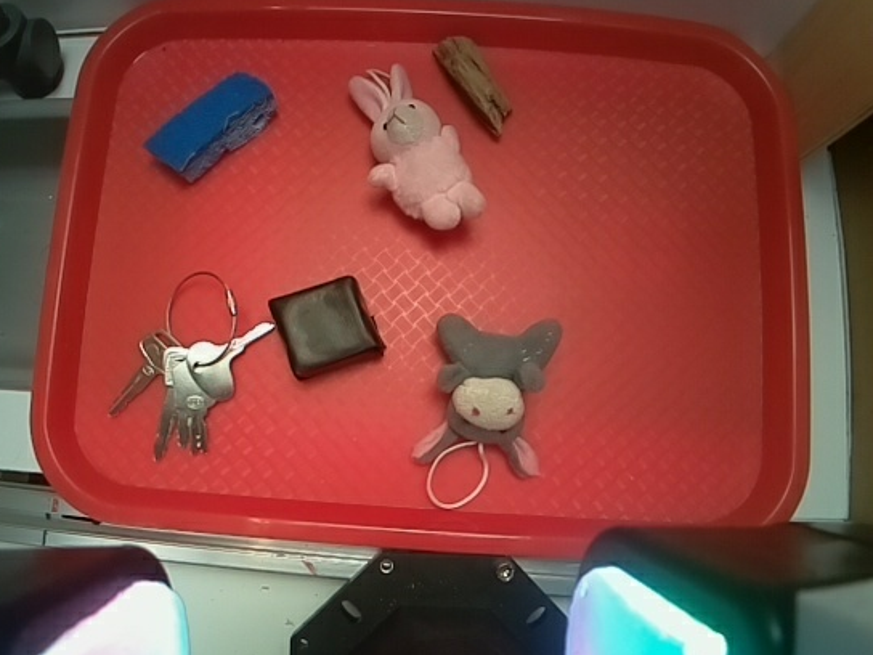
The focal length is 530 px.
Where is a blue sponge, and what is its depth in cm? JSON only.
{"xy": [212, 126], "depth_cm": 29.4}
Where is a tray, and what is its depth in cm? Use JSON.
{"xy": [644, 236], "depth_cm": 29.6}
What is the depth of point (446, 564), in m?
0.27
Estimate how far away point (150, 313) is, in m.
0.30
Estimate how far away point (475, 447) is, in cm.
28.7
